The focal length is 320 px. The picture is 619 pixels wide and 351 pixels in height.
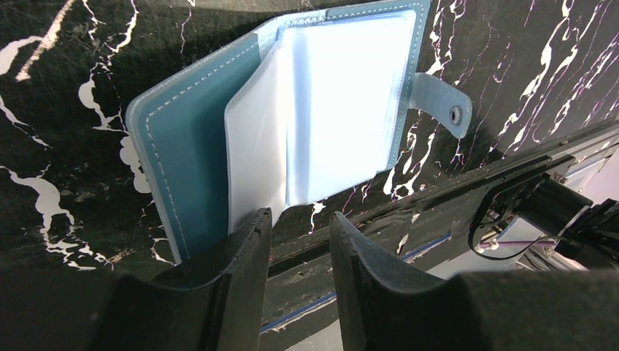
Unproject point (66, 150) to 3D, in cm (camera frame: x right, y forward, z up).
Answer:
(-8.5, 11.2, 1.0)

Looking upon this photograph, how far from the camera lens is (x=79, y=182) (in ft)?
0.397

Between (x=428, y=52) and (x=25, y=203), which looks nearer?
(x=25, y=203)

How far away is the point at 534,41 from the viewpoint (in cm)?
23.2

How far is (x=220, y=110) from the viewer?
0.392ft

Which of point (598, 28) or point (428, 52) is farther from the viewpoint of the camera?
point (598, 28)

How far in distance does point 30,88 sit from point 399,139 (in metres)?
0.180

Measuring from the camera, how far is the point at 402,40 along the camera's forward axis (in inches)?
6.00

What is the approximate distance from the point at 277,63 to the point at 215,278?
0.091m

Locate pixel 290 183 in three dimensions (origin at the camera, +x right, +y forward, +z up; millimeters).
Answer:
(-7, 174, -3)

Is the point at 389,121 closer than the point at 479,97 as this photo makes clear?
Yes

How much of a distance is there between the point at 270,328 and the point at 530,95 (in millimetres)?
307

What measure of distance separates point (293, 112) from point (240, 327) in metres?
0.096

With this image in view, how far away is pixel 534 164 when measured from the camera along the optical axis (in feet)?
1.217

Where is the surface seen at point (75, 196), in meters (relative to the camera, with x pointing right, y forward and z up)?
(-0.090, 0.123, -0.007)

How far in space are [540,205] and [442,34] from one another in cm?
32.4

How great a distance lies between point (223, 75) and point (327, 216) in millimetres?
131

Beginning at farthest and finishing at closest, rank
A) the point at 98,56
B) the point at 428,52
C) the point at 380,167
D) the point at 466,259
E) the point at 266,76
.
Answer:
the point at 466,259 > the point at 380,167 > the point at 428,52 > the point at 266,76 > the point at 98,56

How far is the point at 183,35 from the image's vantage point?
0.364 feet

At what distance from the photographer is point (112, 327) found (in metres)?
0.033

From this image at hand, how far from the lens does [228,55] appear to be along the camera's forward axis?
114 mm

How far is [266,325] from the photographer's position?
26.2cm

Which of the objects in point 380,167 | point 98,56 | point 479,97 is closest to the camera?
point 98,56
